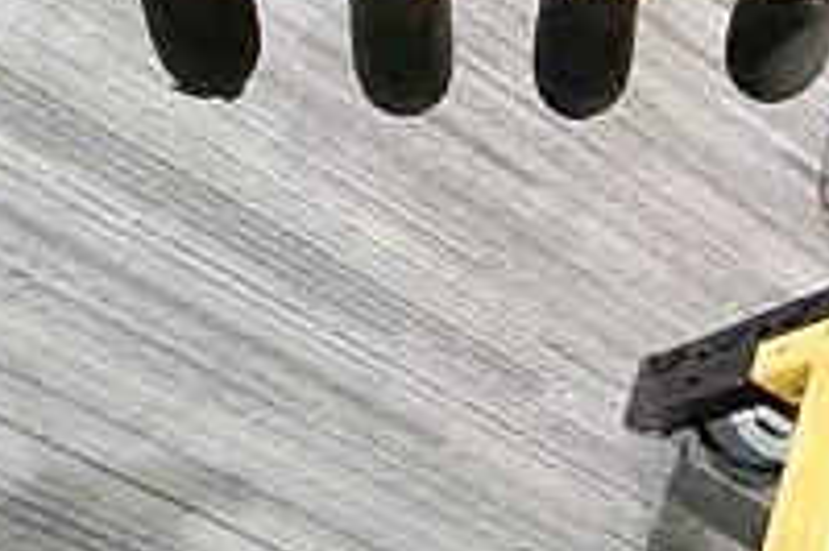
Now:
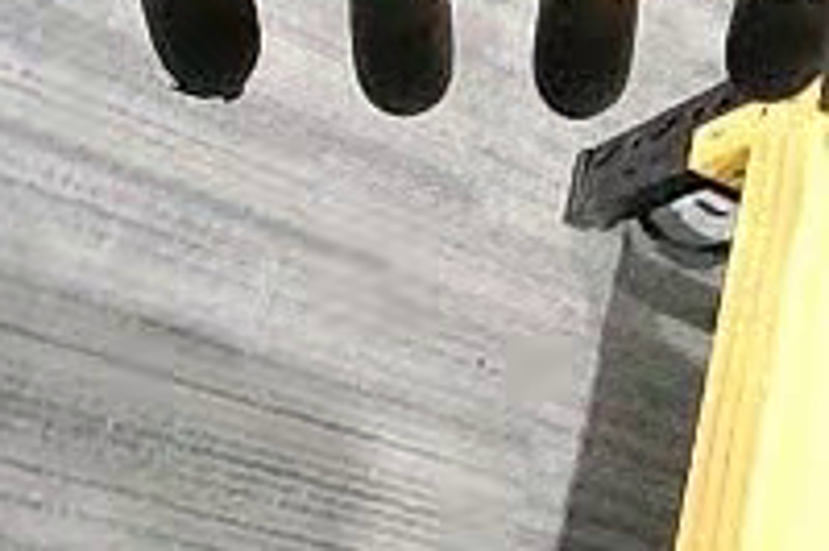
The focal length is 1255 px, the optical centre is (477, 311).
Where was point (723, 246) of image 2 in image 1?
[779, 465]
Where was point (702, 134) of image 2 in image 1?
[766, 349]
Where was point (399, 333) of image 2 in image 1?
[450, 513]
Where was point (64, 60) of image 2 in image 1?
[171, 214]
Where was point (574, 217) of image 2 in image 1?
[633, 420]
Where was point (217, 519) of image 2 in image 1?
out of view
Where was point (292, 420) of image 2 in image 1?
out of view
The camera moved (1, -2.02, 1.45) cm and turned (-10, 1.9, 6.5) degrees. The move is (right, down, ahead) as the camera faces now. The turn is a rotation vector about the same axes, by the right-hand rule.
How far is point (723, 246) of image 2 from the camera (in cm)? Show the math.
Same point in image 1: (779, 465)
Lens distortion: small
Without the rotation = (779, 465) rotated by (10, -1.9, -6.5) degrees = (737, 213)
Disparity in y = 213 - 246 = -33 px
Pixels from centre = 213 - 311 = -98 px
Depth = (focal length * move down - pixels from centre * move ahead) / disparity = (1255 * (-2.02) - (-98) * 1.45) / (-33) = (-2535.1 - (-142.1)) / (-33) = -2393 / (-33) = 72.5 cm
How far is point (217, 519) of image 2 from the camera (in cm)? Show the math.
Same point in image 1: out of view, so can't triangulate
Depth: about 61.4 cm
